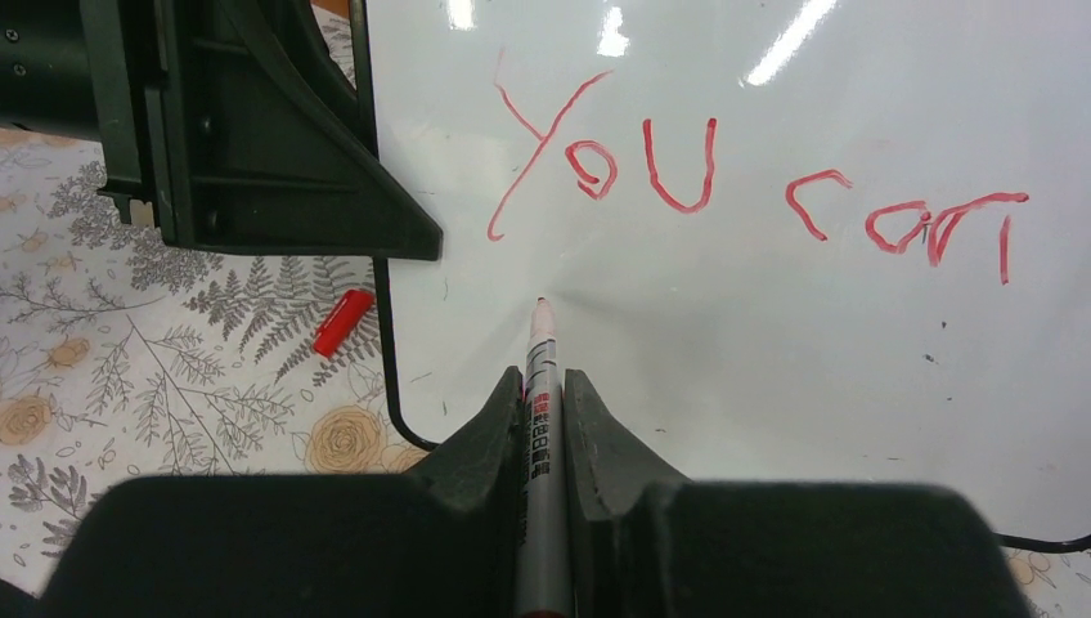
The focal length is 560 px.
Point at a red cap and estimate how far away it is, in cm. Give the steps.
Position in the image: (358, 301)
Edges: (316, 352), (365, 290)
Apparent span = √((365 - 316)² + (352 - 290)²) = 79 px
Actual span ≈ 4.3 cm
Distance from the camera = focal length · actual span / apparent span = 560 · 4.3 / 79 = 30.5 cm
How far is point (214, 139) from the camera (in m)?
0.176
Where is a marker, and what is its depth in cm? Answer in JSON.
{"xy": [543, 572], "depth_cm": 8.4}
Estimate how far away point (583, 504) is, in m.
0.067
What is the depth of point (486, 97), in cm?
18.8
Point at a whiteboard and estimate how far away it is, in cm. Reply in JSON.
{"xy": [820, 292], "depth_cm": 20.6}
